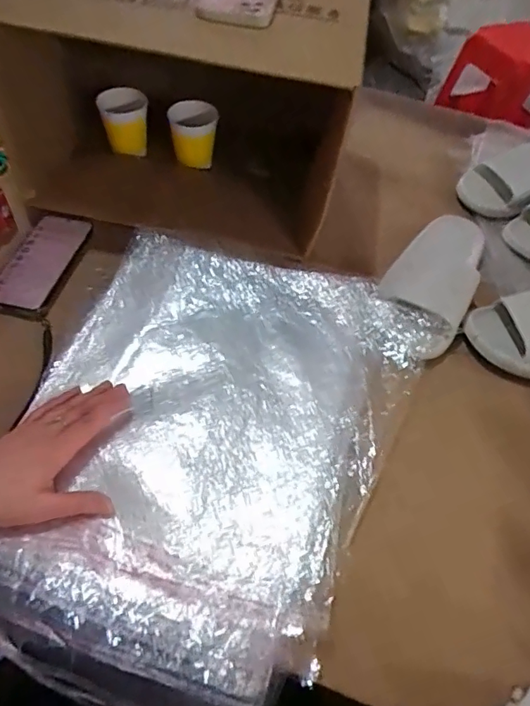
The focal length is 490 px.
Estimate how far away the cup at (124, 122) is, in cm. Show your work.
Opposite edges: (121, 86), (121, 154)
Actual span ≈ 10.1 cm
Apparent span = 154 - 86 = 68 px
Distance = focal length * actual span / apparent span = 490 * 10.1 / 68 = 72.8 cm
